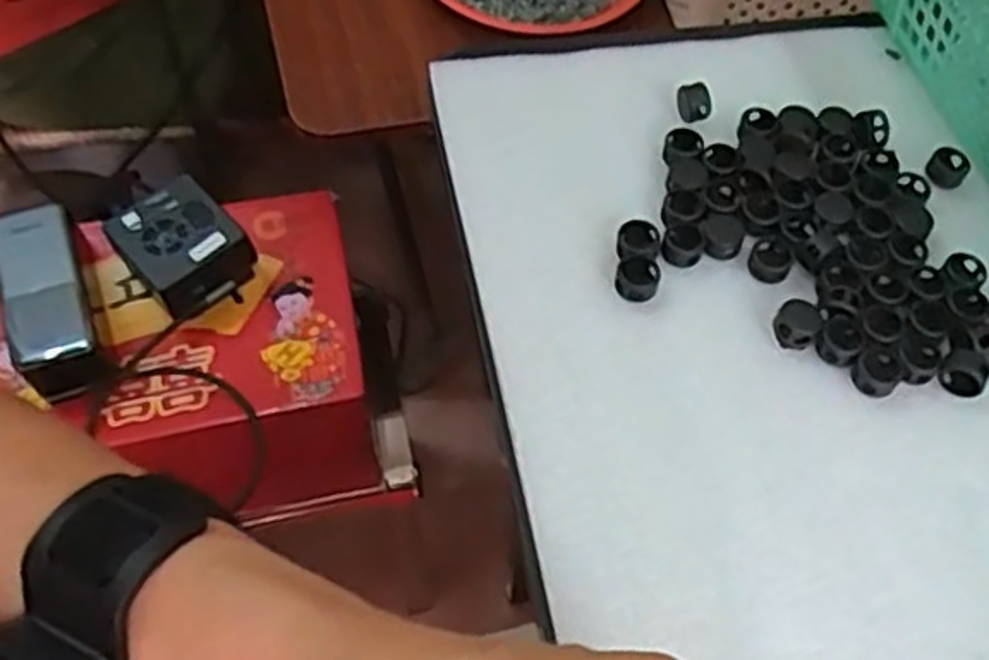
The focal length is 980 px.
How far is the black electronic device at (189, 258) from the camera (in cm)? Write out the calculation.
Endpoints: (135, 199), (214, 305)
Real span ≈ 9.5 cm
Span in the image = sqrt((214 - 135)^2 + (305 - 199)^2) = 132 px
Distance = focal length * real span / span in the image = 980 * 9.5 / 132 = 70.5 cm
